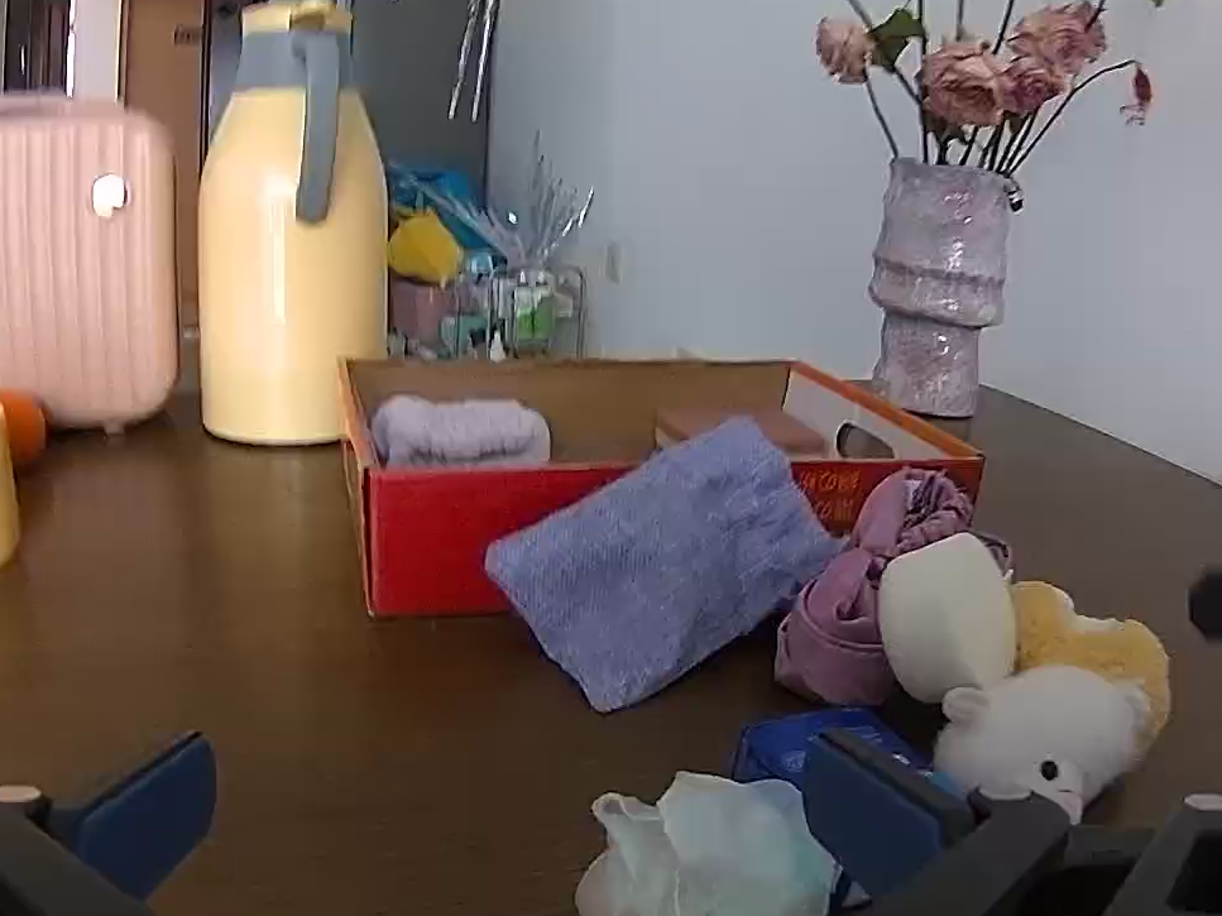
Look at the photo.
Would you say the lilac towel at (669, 564) is wider than 41 mm?
=> yes
Say which is nearer to the lens: the yellow jug at (290, 216) or the box at (423, 523).
=> the box
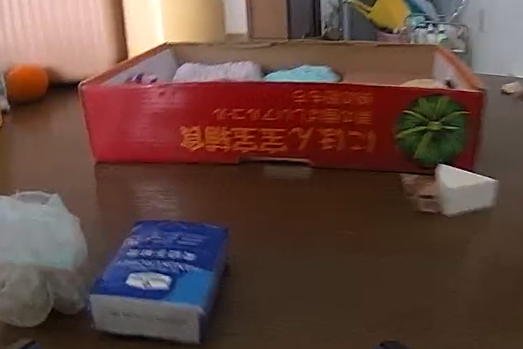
Would you say the blue tissue pack is wider than 30 mm?
=> yes
Say which is nearer to the lens: the blue tissue pack or the red cardboard box.
=> the blue tissue pack
